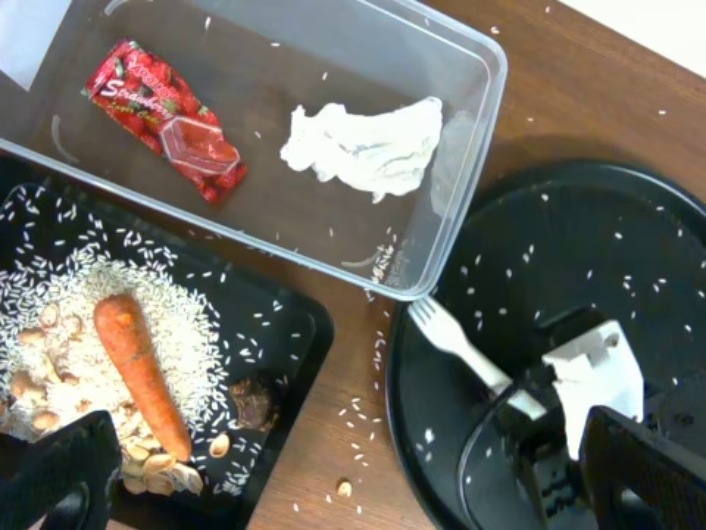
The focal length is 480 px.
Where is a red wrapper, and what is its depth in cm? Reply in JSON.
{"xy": [136, 87], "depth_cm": 36.2}
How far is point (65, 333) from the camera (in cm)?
34.6
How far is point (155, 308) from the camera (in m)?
0.36
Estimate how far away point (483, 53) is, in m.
0.32
